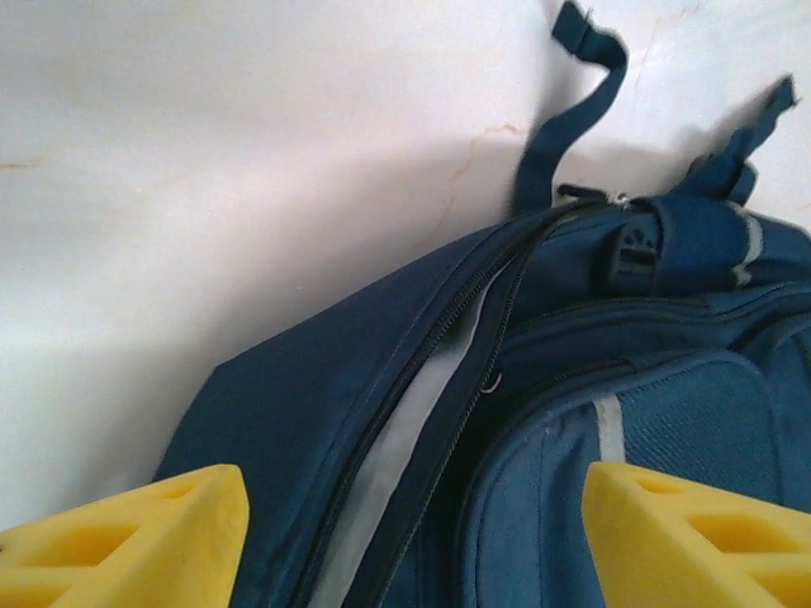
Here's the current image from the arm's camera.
If x were measured leftward from the right edge, which of the bag located at (629, 300) and the image centre would have the higher x, the centre or the object?

the centre

To slide the bag located at (629, 300) away from the centre of the photo, which side of it should you push on, left or right?

left

